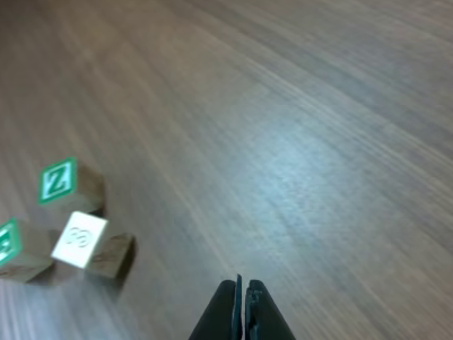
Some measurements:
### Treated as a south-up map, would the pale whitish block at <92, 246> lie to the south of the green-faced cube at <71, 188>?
no

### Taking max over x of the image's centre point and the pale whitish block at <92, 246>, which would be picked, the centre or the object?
the centre

